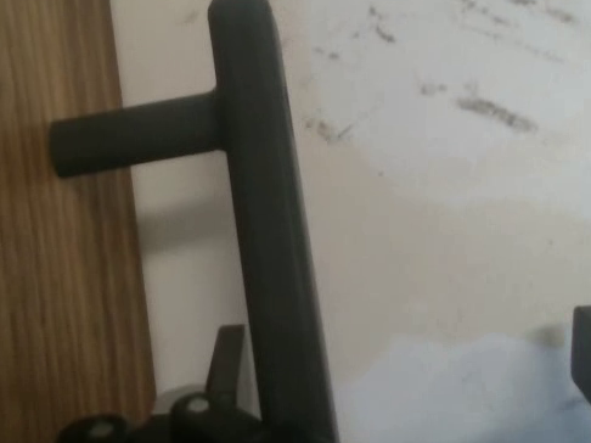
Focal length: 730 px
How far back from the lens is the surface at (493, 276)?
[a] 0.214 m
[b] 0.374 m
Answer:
a
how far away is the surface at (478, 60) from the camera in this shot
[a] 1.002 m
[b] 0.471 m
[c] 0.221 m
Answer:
c
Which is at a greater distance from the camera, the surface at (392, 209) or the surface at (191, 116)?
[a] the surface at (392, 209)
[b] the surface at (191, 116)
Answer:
a
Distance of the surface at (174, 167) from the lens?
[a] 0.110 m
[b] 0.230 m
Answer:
b
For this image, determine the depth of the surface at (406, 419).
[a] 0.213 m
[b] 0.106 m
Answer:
a
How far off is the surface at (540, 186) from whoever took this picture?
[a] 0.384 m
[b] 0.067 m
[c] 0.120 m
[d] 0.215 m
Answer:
d
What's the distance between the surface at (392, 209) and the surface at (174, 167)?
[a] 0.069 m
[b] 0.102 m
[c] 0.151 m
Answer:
a
